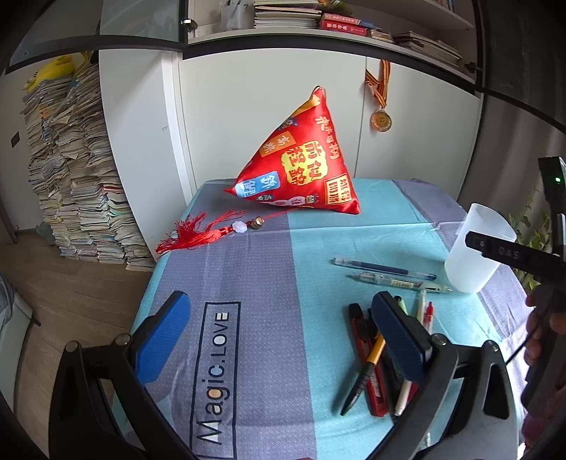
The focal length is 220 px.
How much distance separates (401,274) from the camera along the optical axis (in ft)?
0.80

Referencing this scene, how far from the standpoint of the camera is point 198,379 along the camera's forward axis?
0.484 ft

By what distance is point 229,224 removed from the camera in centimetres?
32.2

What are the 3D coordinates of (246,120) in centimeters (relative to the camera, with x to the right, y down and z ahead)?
(-10.5, -30.9, 54.3)

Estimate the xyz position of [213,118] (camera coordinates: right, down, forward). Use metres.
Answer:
(-0.200, -0.318, 0.530)

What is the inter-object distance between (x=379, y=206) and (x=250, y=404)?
360 millimetres

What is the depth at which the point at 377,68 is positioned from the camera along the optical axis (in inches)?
17.50

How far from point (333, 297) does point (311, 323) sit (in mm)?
40

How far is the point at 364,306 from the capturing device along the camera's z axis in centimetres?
21.3

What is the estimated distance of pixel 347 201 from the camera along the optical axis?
0.33m

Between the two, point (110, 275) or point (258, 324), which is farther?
point (110, 275)

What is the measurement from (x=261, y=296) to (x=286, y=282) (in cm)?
3.3

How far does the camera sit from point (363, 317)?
7.73 inches

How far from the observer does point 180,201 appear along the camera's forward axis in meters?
0.62

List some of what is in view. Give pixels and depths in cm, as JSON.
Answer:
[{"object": "red utility knife", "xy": [364, 354], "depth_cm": 16.7}, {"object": "red pyramid-shaped cushion", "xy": [304, 166], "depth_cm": 28.1}, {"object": "red tassel", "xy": [198, 234], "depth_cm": 29.4}]

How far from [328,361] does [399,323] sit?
118 millimetres

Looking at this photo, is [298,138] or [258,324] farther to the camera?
[298,138]

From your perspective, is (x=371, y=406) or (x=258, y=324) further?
(x=258, y=324)
